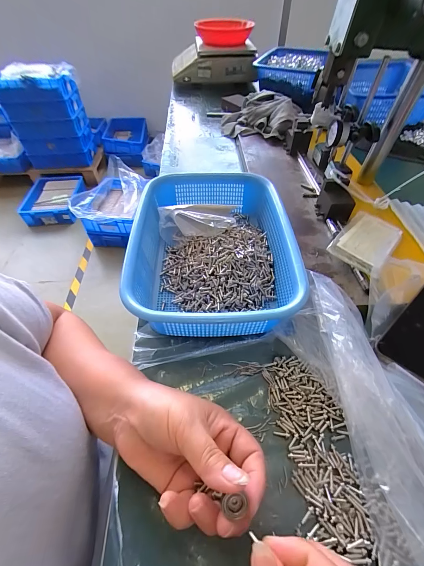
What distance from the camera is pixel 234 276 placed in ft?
1.149

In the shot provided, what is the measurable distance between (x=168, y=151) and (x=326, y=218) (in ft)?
1.456

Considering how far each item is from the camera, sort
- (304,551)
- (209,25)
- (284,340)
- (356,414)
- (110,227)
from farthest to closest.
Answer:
(110,227) → (209,25) → (284,340) → (356,414) → (304,551)

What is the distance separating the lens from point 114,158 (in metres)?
1.686

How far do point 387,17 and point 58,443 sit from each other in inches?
22.10

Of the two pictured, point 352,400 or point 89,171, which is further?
point 89,171

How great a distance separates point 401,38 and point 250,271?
1.162 ft

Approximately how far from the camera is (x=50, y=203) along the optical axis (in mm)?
1734

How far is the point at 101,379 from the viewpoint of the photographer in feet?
0.836

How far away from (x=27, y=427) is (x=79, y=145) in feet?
7.407

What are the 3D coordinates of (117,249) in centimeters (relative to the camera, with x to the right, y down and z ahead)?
(-57.0, -20.0, 158.6)

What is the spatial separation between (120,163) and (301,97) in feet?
3.995

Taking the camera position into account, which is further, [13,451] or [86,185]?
[86,185]

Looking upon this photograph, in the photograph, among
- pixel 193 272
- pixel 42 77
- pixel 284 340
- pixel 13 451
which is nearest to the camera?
pixel 13 451

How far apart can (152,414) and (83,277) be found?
1.392m

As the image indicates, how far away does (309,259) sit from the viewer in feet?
1.282

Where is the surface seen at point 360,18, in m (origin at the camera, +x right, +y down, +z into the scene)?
(0.179, -0.318, 0.318)

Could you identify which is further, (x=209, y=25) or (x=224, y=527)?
(x=209, y=25)

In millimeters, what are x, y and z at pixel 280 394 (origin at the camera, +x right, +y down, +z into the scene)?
(73, 119, 282)

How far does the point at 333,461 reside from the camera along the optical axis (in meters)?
0.242

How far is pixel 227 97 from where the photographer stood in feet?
2.800

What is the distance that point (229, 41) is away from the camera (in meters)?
0.924

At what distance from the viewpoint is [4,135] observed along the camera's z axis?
208.4cm
